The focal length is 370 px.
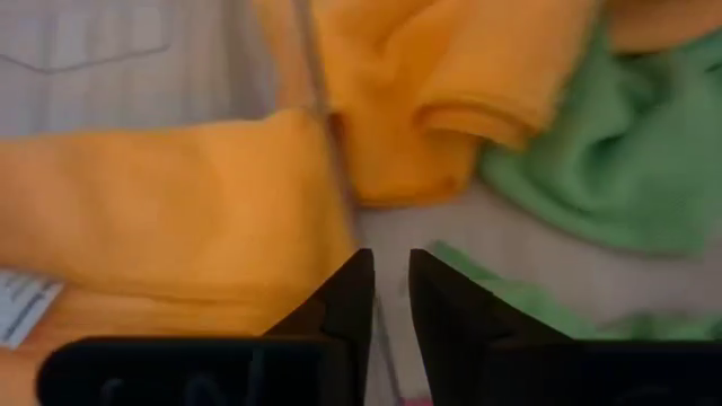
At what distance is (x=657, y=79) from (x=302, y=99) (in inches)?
6.97

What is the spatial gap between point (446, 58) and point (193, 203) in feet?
0.377

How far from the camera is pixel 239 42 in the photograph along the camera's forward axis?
8.99 inches

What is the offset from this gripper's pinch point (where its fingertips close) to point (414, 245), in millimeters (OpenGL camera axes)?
(17, -2, -84)

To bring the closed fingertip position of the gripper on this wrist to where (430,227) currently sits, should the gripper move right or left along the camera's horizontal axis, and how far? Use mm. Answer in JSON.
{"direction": "right", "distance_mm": 26}

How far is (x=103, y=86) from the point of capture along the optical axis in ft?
0.725

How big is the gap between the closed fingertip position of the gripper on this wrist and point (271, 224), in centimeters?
5.2

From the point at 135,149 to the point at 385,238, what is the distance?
0.396ft

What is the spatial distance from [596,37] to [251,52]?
0.192m

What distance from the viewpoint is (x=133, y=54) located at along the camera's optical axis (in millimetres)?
227

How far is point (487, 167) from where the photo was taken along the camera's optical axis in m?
0.192

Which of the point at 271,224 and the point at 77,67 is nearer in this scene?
the point at 271,224

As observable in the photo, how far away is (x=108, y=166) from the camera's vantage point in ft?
0.461

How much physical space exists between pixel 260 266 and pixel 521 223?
14.0 cm

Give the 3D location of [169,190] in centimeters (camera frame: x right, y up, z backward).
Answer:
(-7.4, 0.6, -13.8)

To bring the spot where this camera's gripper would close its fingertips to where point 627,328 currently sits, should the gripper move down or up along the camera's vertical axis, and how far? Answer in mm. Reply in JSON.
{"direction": "down", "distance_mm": 40}

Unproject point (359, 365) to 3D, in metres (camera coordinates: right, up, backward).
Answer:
(-0.001, -0.029, -0.067)

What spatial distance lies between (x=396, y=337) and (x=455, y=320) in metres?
0.121

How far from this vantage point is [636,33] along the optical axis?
0.184 m

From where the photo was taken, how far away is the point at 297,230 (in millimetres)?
135

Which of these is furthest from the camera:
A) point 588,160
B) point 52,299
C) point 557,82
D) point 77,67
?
point 77,67

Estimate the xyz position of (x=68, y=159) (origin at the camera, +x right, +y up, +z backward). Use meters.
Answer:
(-0.114, 0.018, -0.139)

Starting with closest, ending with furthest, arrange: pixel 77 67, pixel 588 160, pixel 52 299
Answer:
1. pixel 52 299
2. pixel 588 160
3. pixel 77 67

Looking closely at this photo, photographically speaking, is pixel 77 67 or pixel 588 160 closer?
pixel 588 160

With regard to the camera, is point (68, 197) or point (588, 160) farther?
point (588, 160)

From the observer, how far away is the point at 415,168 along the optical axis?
18.5 cm

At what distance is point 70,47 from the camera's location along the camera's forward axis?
22.8 cm
